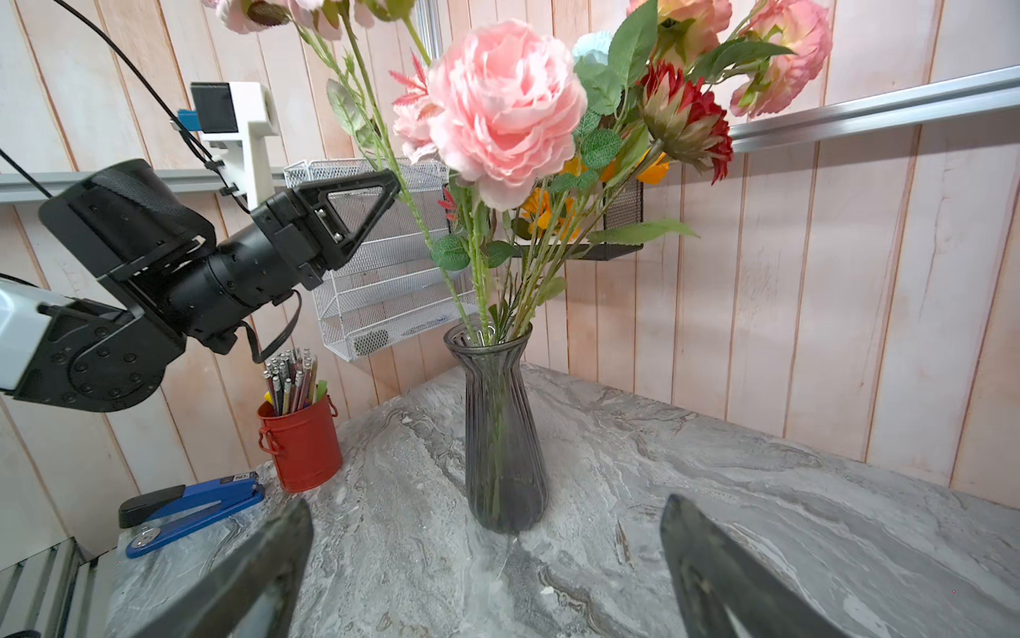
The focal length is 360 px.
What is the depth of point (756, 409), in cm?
51.8
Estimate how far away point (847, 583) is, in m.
0.315
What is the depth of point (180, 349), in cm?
25.4
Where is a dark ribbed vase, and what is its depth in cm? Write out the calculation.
Location: (501, 441)
Opposite edges: (489, 346), (508, 533)
Apparent span = √((508 − 489)² + (533 − 346)²) = 188 px
Physical span ≈ 20.4 cm
Depth = focal length × physical span / apparent span = 360 × 20.4 / 188 = 39.1 cm
